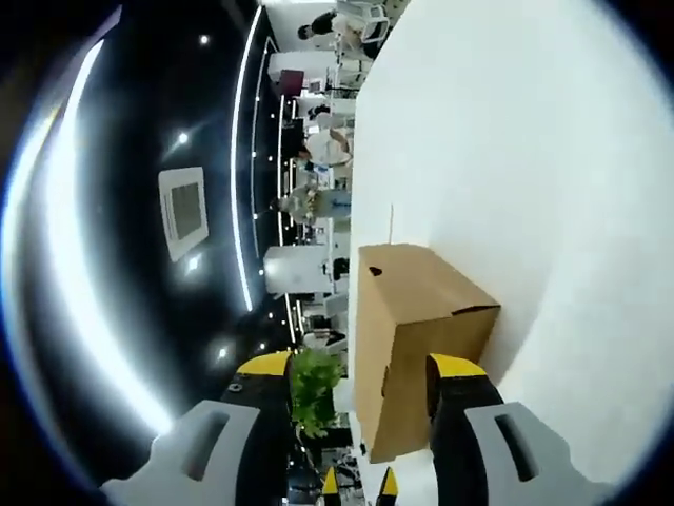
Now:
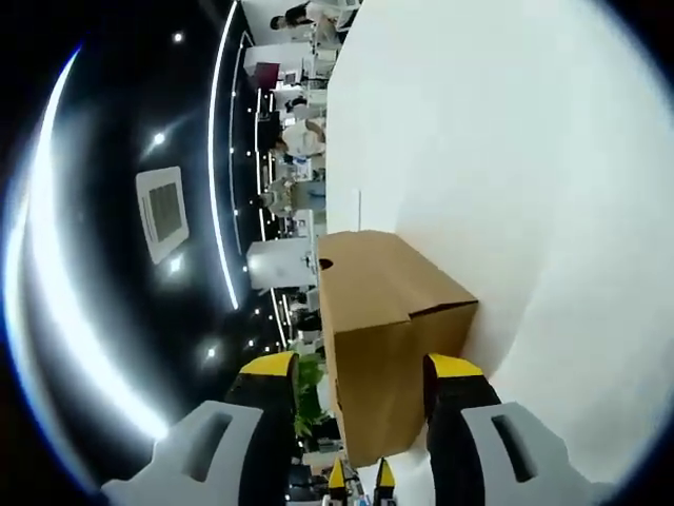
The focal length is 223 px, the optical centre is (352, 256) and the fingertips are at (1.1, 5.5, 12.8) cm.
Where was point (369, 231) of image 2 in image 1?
[406, 244]
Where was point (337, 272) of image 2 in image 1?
[386, 280]
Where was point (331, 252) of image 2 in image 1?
[378, 261]
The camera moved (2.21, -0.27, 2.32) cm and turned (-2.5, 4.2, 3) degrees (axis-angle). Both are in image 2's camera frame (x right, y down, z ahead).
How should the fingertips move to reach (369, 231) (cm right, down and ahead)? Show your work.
Match in image 1: (406, 244)
Lens distortion: too large to triangulate
Depth by eye ≈ 27.3 cm
Right of the camera ≈ 2.0 cm
Down from the camera ≈ -3.2 cm
Offset = (right, down, depth) - fingertips = (2.0, -3.2, 27.3) - (1.1, 5.5, 12.8) = (0.9, -8.7, 14.5) cm
If I closed now, would that point be between the fingertips? no
